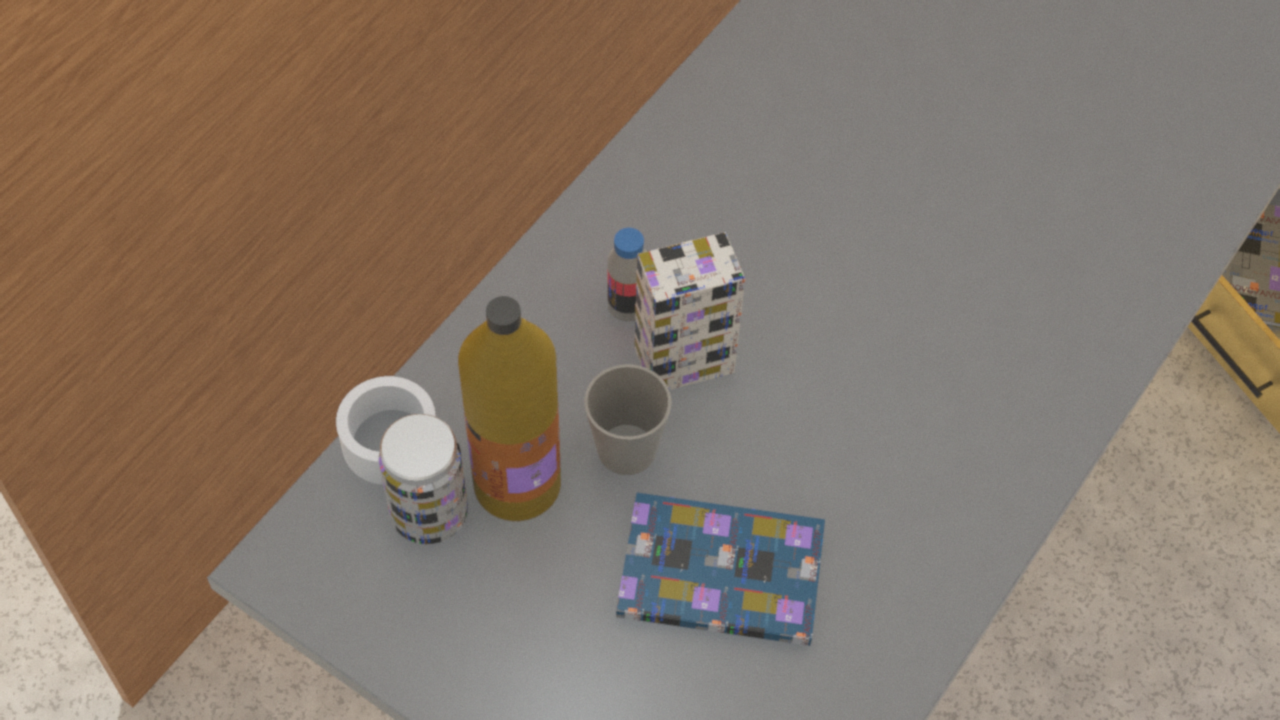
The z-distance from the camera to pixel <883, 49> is 2.16 m.
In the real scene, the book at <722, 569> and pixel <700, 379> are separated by 0.22 m, point to point.
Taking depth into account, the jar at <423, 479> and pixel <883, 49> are 0.82 m apart.
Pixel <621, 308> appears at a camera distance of 1.94 m.
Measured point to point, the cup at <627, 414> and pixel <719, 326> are 0.13 m apart.
